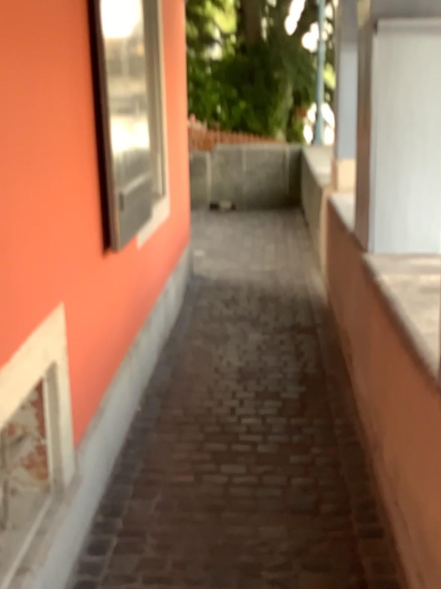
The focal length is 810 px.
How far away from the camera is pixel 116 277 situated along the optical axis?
3.33 metres

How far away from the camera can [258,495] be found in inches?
112

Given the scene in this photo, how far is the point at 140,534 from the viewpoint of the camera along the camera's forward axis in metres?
2.64

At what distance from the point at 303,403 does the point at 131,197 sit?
1197 millimetres

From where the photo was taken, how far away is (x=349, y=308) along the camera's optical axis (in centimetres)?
371

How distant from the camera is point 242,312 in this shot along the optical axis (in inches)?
196

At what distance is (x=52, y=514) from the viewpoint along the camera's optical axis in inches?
94.2

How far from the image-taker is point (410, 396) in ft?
7.25

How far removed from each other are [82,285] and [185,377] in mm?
1341

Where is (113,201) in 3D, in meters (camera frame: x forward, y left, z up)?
(3.13, 0.42, 0.36)

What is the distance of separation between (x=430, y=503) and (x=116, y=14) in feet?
7.28

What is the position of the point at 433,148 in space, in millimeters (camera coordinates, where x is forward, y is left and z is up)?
(3152, -835, 573)

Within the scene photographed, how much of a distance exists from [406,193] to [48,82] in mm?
1615

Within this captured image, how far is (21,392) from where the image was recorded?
2.11 meters

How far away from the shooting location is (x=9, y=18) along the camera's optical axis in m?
1.98

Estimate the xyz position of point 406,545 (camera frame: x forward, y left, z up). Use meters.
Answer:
(2.29, -0.53, -0.71)
